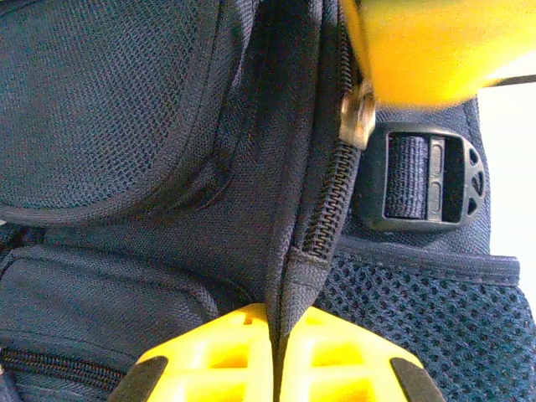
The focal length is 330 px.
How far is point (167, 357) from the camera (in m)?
0.064
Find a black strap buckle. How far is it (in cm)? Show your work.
Position in the image: (421, 177)
Opposite edges: (420, 125), (420, 230)
Size in pixels = 230 − 125 = 105 px
Physical size ≈ 2.9 cm
Distance from the camera = focal length × physical size / size in pixels = 330 × 2.9 / 105 = 9.1 cm
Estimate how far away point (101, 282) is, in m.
0.119
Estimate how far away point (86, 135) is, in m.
0.112
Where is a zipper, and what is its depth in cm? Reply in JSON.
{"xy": [101, 377], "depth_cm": 11.4}
